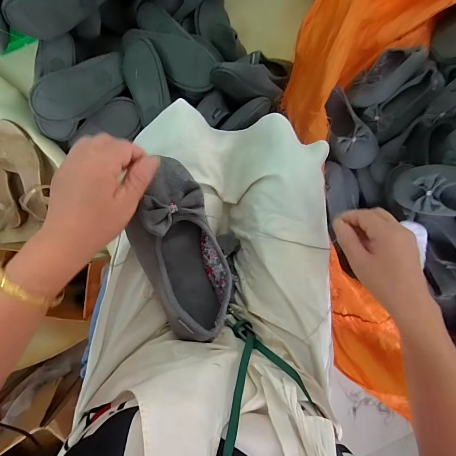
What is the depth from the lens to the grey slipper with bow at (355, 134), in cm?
73.7
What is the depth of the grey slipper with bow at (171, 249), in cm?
35.3
